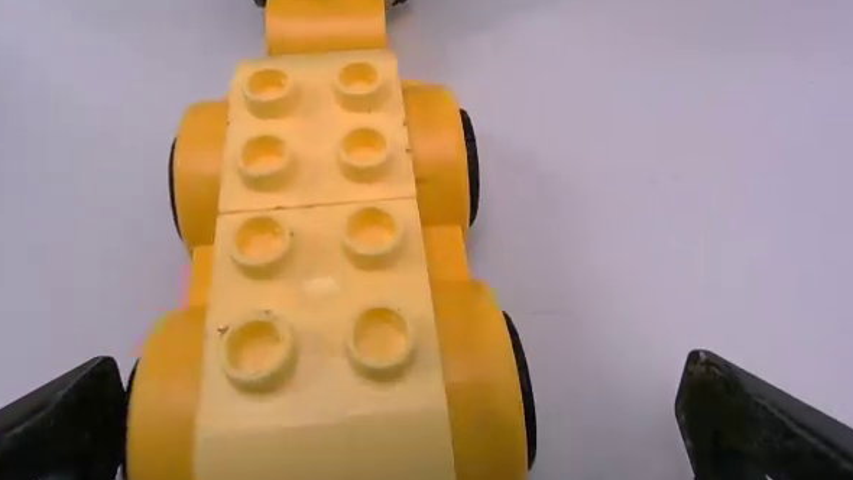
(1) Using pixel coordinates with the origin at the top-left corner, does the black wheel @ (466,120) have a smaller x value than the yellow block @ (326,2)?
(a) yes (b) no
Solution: b
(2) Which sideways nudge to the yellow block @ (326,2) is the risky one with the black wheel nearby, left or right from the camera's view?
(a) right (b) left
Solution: a
